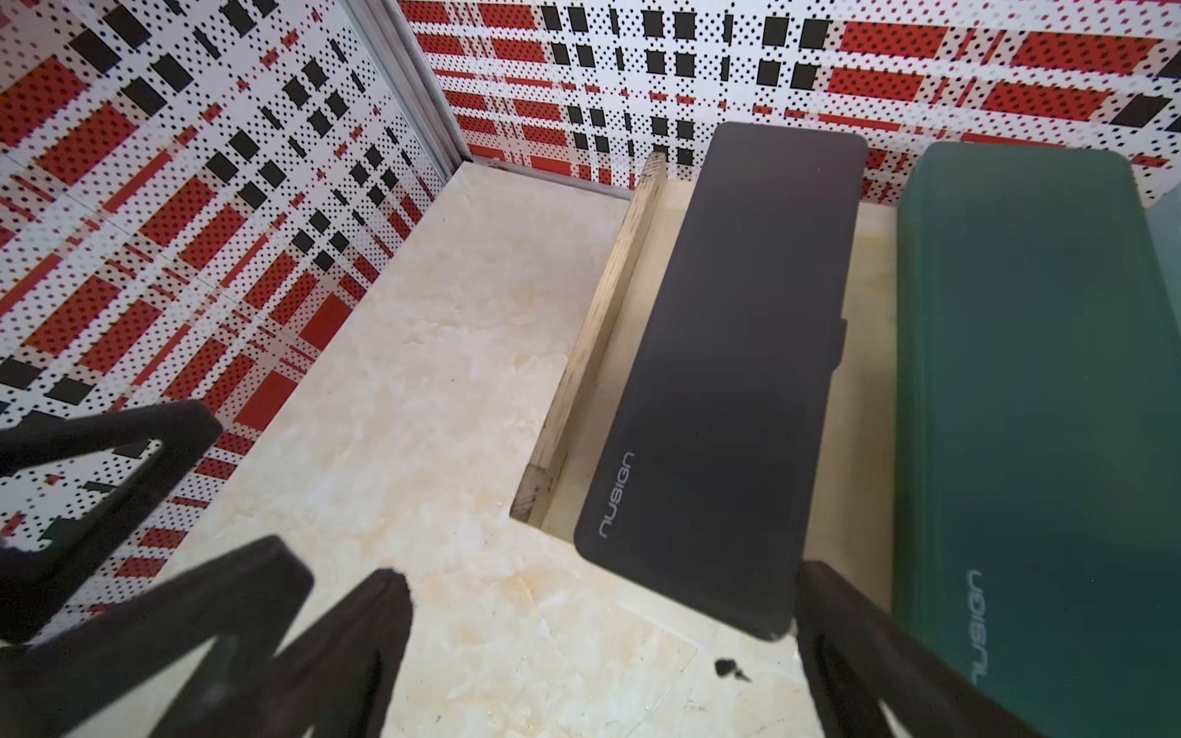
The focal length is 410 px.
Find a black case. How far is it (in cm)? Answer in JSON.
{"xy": [699, 498], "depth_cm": 13.6}
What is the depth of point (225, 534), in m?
0.42
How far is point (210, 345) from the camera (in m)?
0.45
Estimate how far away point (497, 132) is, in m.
0.57
